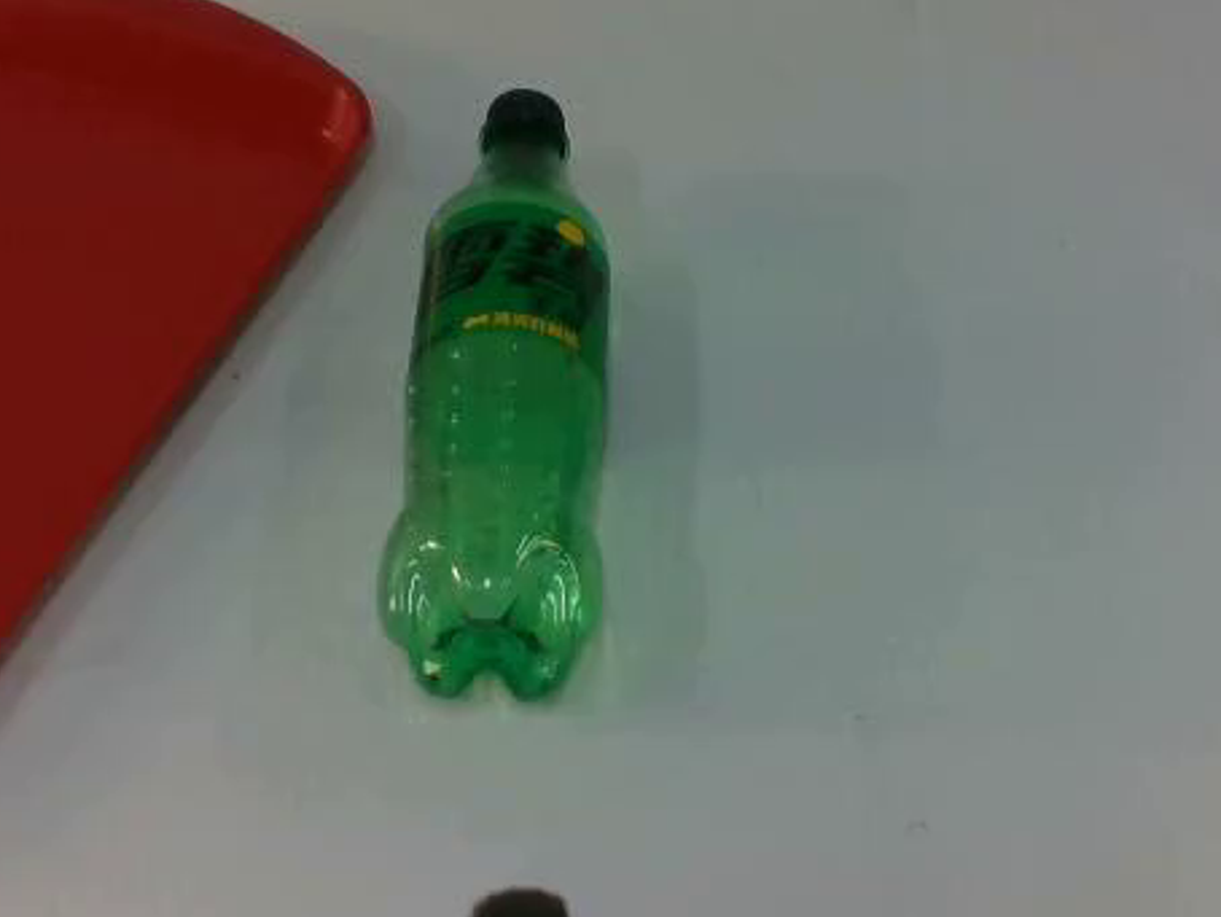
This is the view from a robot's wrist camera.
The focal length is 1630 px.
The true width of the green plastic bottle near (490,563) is 6 centimetres.
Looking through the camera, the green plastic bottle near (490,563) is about 44 centimetres away.
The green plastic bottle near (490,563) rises 6 centimetres from the table.
